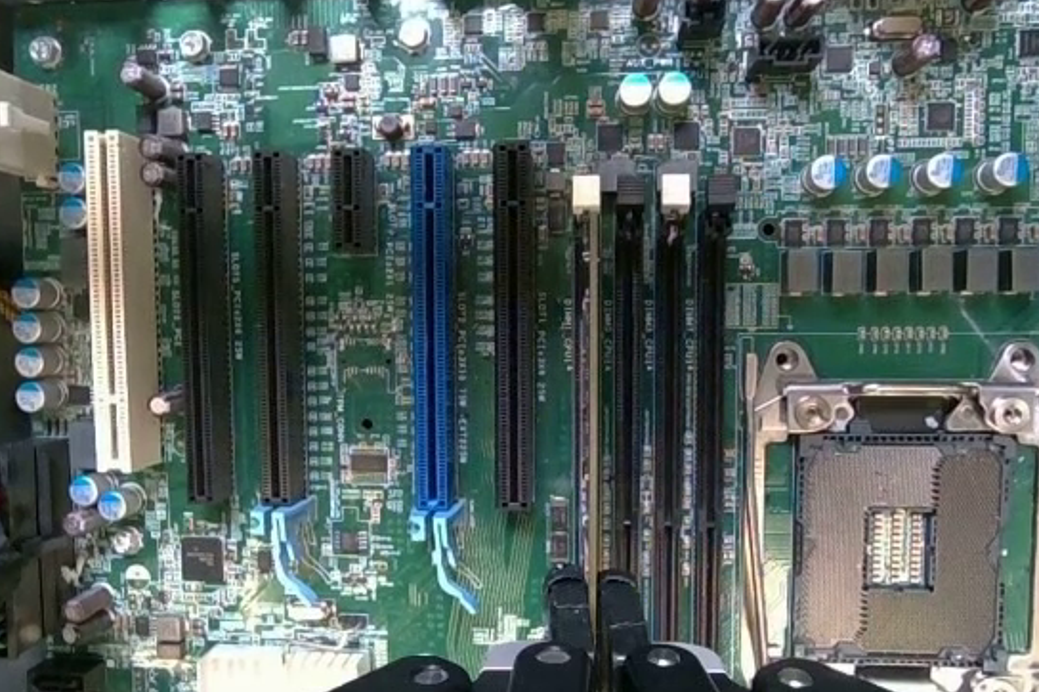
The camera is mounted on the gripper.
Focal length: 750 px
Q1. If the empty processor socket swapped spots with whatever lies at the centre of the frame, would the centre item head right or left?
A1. right

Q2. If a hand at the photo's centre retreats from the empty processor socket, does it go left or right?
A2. left

